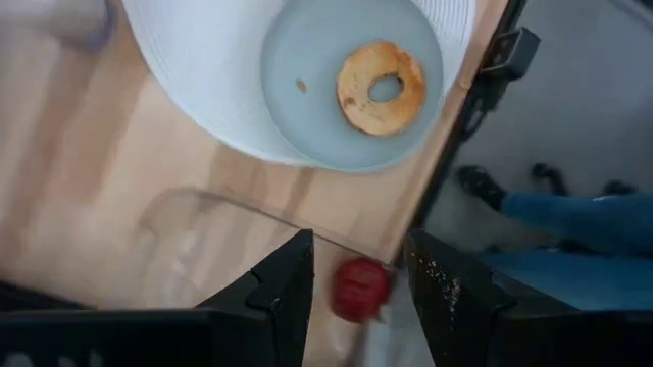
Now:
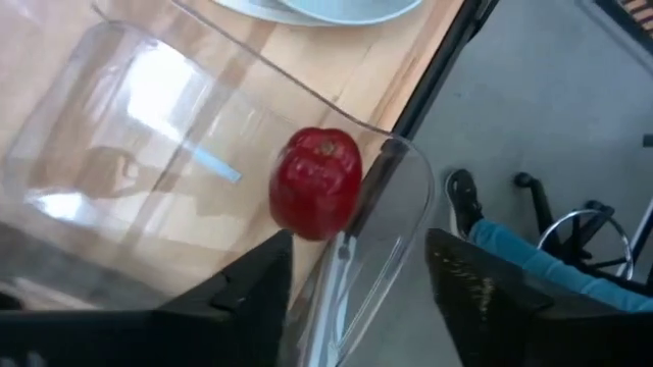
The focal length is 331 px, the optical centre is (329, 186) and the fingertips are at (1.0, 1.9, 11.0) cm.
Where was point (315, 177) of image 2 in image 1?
[359, 296]
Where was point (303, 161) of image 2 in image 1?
[350, 288]
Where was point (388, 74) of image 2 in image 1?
[394, 198]
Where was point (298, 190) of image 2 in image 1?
[350, 306]
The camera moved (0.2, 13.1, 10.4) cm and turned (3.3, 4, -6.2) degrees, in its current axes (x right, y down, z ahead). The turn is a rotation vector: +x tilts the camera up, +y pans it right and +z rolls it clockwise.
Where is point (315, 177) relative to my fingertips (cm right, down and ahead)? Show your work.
Match in image 1: (359, 296)
Lens distortion: small
Corrected for the turn = (359, 296) rotated by (-3.3, -4, 6.2) degrees = (323, 319)
Parallax in y = 319 - 177 = 142 px
Pixels from centre = 319 - 186 = 133 px
Depth = (focal length × move down - pixels from centre × move ahead) / parallax = (331 × 13.1 - 133 × 10.4) / 142 = (4336.1 - 1383.2) / 142 = 2952.9 / 142 = 20.8 cm
Right of the camera = (x - centre x) × depth / focal length = (315 - 329) × 20.8 / 331 = -0.9 cm
Down from the camera = (y - centre y) × depth / focal length = (177 - 186) × 20.8 / 331 = -0.6 cm
From the fingertips = (right, down, depth) - fingertips = (-0.9, -0.6, 20.8) - (1.0, 1.9, 11.0) = (-1.9, -2.5, 9.8) cm
Would closing now pinch that exact spot? no
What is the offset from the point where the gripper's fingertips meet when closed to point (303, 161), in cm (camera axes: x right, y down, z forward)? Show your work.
Match in image 1: (350, 288)
Lens distortion: small
Corrected for the turn = (350, 288) rotated by (-3.3, -4, 6.2) degrees = (315, 310)
Parallax in y = 310 - 161 = 149 px
Pixels from centre = 310 - 186 = 124 px
Depth = (focal length × move down - pixels from centre × move ahead) / parallax = (331 × 13.1 - 124 × 10.4) / 149 = (4336.1 - 1289.6) / 149 = 3046.5 / 149 = 20.4 cm
Right of the camera = (x - centre x) × depth / focal length = (303 - 329) × 20.4 / 331 = -1.6 cm
Down from the camera = (y - centre y) × depth / focal length = (161 - 186) × 20.4 / 331 = -1.5 cm
From the fingertips = (right, down, depth) - fingertips = (-1.6, -1.5, 20.4) - (1.0, 1.9, 11.0) = (-2.6, -3.4, 9.4) cm
Would closing now pinch that exact spot? no
